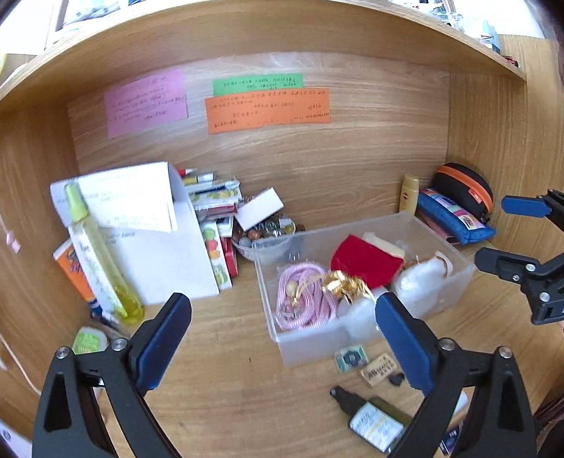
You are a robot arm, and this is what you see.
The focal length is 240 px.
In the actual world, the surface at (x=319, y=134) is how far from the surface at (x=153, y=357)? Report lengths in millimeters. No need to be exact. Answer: 401
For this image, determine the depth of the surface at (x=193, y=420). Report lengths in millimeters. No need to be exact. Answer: 168
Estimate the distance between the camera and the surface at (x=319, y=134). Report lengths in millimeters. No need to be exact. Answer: 386
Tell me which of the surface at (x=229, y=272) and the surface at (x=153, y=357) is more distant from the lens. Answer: surface at (x=229, y=272)
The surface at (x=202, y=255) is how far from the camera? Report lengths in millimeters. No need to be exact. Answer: 304
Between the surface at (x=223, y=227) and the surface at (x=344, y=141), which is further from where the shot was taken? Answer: surface at (x=344, y=141)
